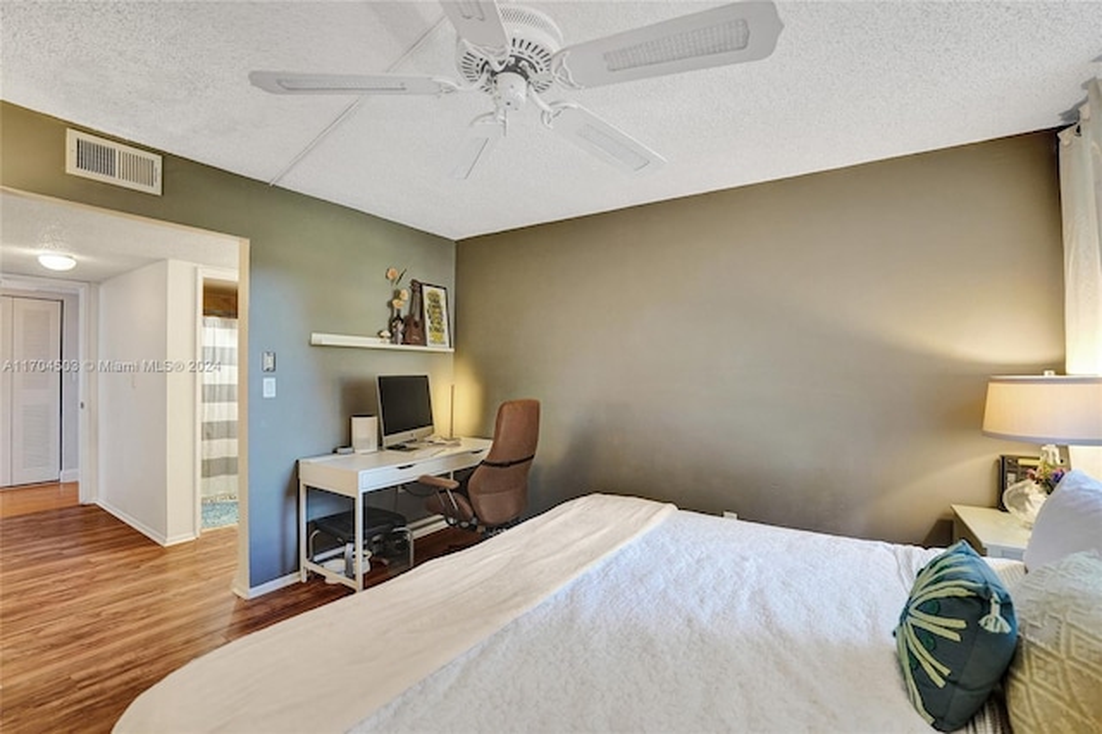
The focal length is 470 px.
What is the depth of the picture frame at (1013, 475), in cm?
219.2
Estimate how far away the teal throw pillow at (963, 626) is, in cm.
94.4
